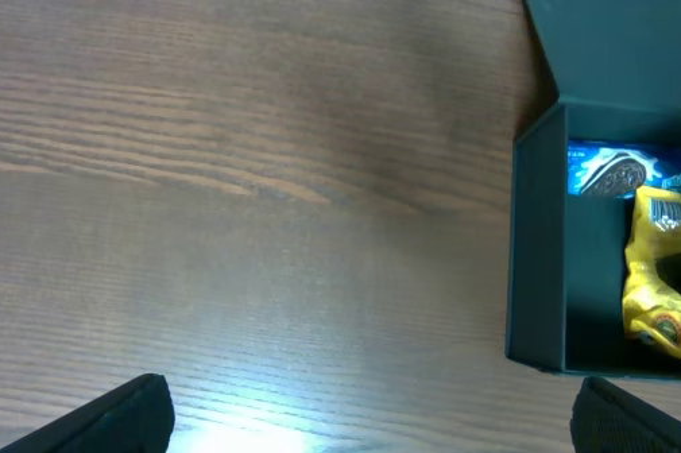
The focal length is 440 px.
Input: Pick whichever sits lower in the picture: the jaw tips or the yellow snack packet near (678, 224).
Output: The jaw tips
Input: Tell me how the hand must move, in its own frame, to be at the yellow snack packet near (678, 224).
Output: 231 millimetres to the right, 57 millimetres down, 226 millimetres forward
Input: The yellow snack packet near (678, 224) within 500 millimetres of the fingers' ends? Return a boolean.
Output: True
